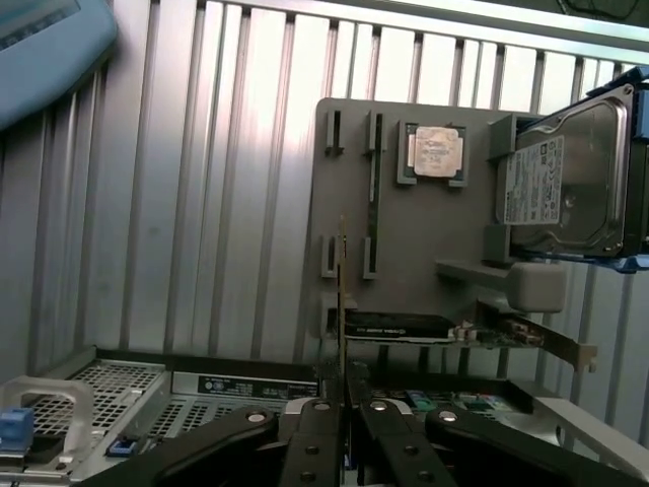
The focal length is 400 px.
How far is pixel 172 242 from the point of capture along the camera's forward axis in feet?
1.16

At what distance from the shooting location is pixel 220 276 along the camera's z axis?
1.177 feet

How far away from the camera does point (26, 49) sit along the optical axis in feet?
1.02

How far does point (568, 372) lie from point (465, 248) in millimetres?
167

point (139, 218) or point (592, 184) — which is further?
point (139, 218)

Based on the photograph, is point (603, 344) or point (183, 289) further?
point (603, 344)

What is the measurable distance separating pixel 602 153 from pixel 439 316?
0.16m

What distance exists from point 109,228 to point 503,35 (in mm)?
404

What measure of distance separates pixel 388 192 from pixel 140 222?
22.2cm

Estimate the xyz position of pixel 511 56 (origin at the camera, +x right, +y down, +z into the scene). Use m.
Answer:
(0.178, -0.182, 0.374)

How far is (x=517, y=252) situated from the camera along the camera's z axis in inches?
12.85

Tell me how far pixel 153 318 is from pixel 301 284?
13.5 cm

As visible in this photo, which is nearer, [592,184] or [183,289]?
[592,184]

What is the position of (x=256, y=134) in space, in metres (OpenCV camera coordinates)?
(-0.060, -0.103, 0.358)

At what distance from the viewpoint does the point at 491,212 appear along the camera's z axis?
1.202ft

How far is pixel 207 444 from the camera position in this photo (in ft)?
0.28

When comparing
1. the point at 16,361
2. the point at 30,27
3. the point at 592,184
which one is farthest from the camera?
the point at 16,361

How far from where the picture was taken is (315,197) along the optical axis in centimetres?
35.7

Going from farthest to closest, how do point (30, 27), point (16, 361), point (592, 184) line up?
point (16, 361) > point (30, 27) > point (592, 184)

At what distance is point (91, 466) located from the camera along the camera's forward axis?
205 mm

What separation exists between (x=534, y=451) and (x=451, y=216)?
29.9cm

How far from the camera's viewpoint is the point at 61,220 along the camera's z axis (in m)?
0.35

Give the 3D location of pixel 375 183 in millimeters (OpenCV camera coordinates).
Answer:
(45, -56, 343)
